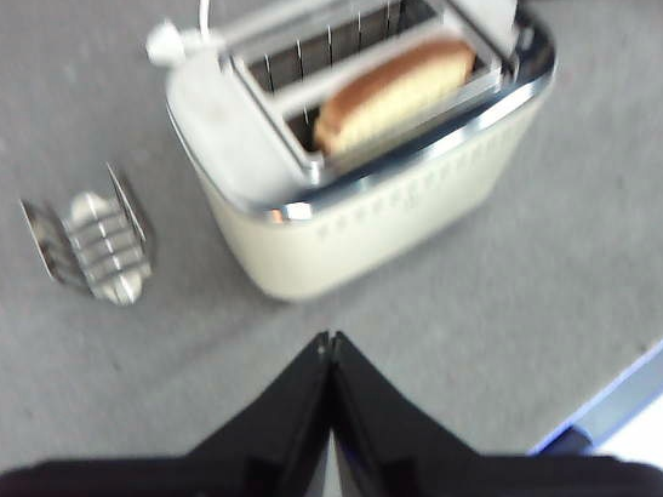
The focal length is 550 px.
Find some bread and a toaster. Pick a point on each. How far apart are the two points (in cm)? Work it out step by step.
Bread: pixel (406, 85), depth ≈ 33.8 cm
Toaster: pixel (309, 220), depth ≈ 31.8 cm
Offset across the image ≈ 10.2 cm
Depth offset = 33.8 - 31.8 = 2.0 cm
Straight-line distance = √(offset across the image² + depth offset²) = √(10.2² + 2.0²) = 10.4 cm
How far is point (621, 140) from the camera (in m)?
0.548
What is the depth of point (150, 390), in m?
0.449
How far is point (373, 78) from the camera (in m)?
0.340
